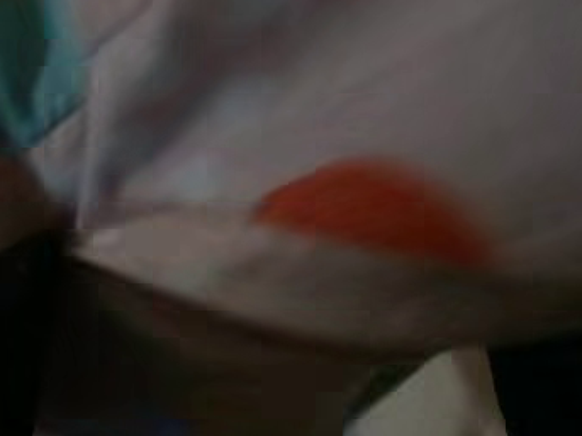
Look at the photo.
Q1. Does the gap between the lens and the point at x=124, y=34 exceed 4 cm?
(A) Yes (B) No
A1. (A) Yes

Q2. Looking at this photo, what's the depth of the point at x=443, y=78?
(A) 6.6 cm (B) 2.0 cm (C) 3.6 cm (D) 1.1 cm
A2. (A) 6.6 cm

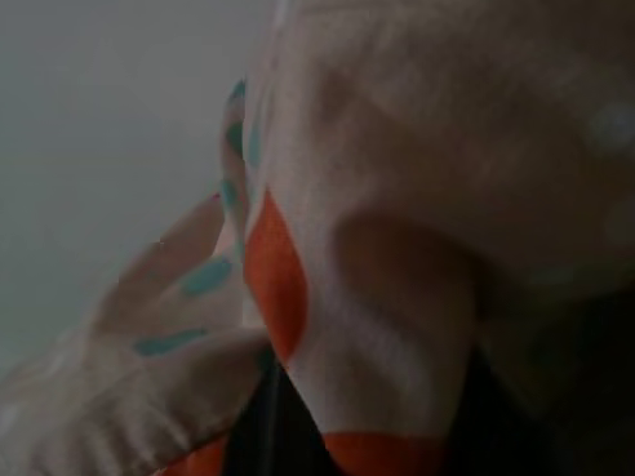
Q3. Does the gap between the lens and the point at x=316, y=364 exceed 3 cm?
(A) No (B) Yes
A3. (B) Yes

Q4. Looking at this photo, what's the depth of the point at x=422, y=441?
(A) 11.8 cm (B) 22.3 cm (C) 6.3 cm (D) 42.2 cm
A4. (C) 6.3 cm

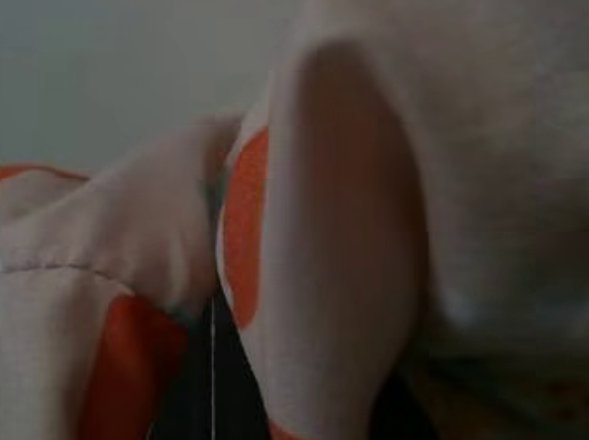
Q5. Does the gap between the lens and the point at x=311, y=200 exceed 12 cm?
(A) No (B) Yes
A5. (A) No

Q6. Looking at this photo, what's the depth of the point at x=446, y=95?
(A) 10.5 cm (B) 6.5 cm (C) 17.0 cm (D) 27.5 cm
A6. (B) 6.5 cm

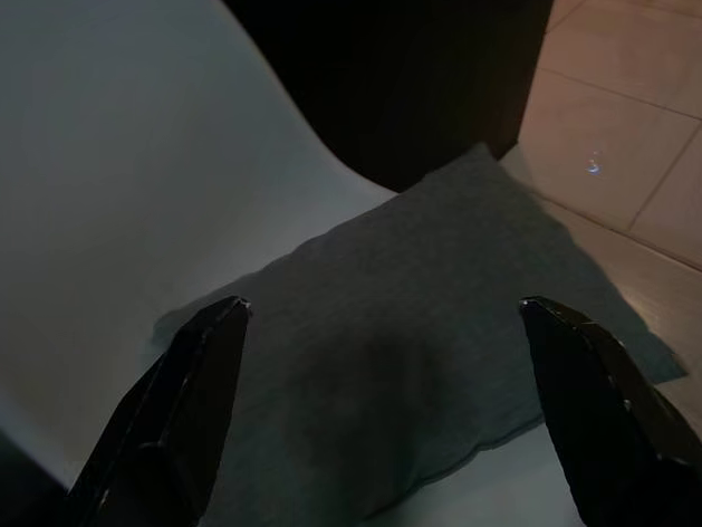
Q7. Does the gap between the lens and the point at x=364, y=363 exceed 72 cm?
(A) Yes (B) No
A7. (B) No

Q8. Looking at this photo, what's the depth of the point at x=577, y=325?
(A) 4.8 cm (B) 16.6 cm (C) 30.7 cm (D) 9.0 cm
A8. (D) 9.0 cm

